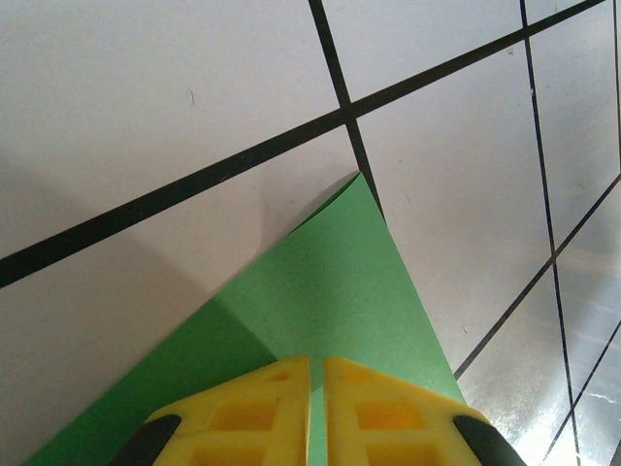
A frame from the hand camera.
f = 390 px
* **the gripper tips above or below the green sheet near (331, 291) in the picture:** Below
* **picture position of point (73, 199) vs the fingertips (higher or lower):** Higher
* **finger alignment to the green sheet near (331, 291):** Right: 4 mm; up: 16 mm
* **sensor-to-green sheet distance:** 97 mm
